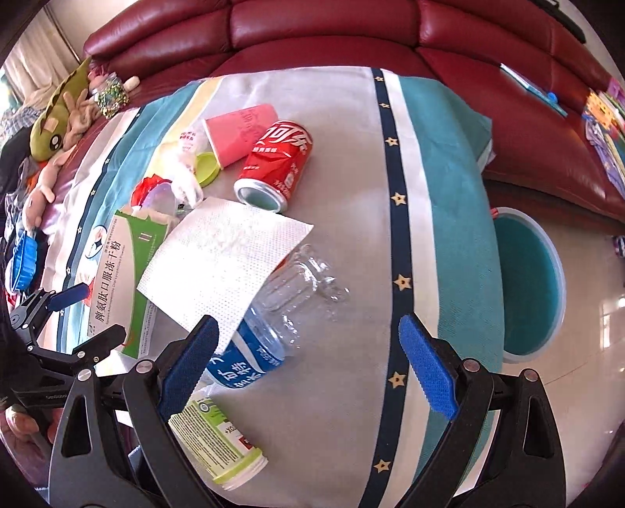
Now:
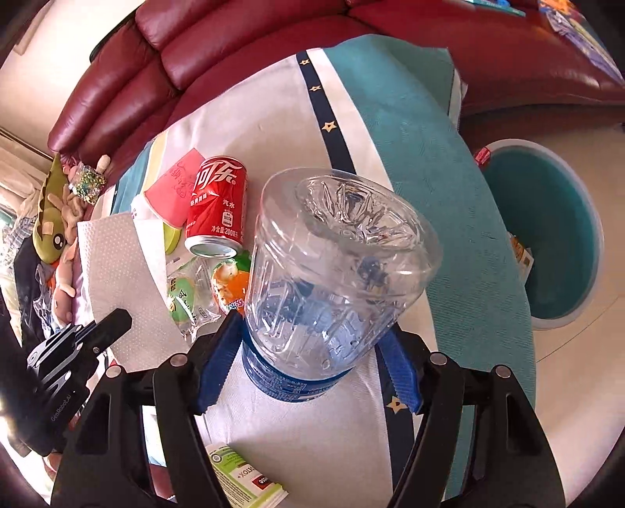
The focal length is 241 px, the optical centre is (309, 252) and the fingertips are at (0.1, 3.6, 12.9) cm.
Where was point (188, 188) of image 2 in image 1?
[253, 136]
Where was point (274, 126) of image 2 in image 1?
[341, 119]
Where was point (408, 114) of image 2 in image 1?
[452, 158]
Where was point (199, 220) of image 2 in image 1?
[263, 168]
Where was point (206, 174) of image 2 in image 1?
[283, 132]
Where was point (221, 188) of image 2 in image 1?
[292, 151]
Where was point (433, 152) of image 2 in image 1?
[463, 194]
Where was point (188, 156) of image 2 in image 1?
[262, 108]
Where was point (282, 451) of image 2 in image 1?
[266, 414]
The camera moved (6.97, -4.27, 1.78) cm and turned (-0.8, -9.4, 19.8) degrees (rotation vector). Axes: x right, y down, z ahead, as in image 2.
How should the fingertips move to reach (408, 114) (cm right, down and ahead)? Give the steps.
Match in image 1: (452, 158)
Lens distortion: too large to triangulate
Depth ≈ 20.2 cm
Right of the camera ≈ 10.1 cm
Down from the camera ≈ -14.1 cm
Offset = (right, down, depth) - fingertips = (10.1, -14.1, 20.2) - (0.1, 3.6, 12.9) = (10.0, -17.7, 7.3) cm
Is that point where the fingertips would close? no
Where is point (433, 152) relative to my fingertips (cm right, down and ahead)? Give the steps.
Match in image 1: (463, 194)
Lens distortion: too large to triangulate
Depth ≈ 18.3 cm
Right of the camera ≈ 11.2 cm
Down from the camera ≈ -9.0 cm
Offset = (right, down, depth) - fingertips = (11.2, -9.0, 18.3) - (0.1, 3.6, 12.9) = (11.1, -12.6, 5.4) cm
Is that point where the fingertips would close? no
